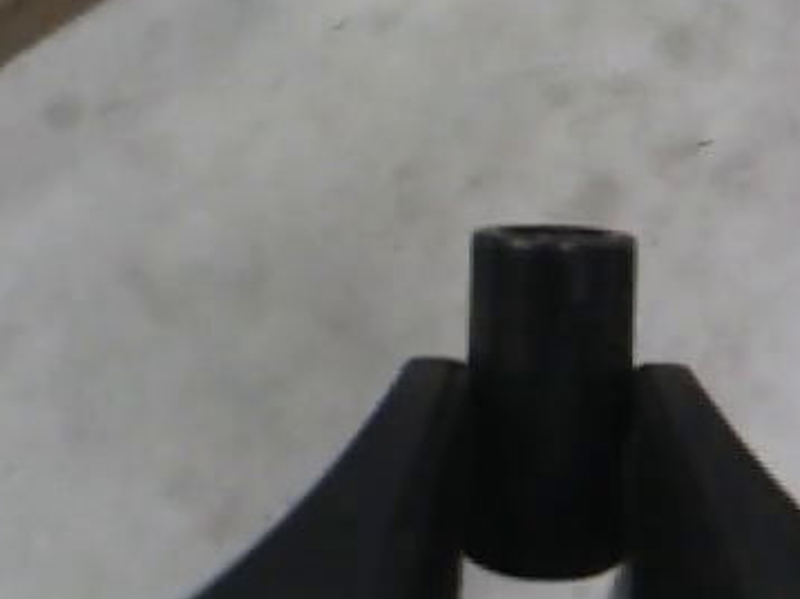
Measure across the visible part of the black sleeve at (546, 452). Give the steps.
Physical size ≈ 3.5 cm
Opposite edges: (541, 580), (556, 227)
Apparent size = √((556 - 541)² + (580 - 227)²) = 353 px
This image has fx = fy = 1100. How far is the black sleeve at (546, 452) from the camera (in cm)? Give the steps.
Depth = focal length × physical size / apparent size = 1100 × 3.5 / 353 = 10.9 cm
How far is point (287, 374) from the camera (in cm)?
26.1
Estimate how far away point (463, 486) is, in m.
0.108
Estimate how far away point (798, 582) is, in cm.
7.6
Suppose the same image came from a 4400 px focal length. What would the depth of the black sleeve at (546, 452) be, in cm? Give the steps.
Depth = focal length × physical size / apparent size = 4400 × 3.5 / 353 = 43.6 cm
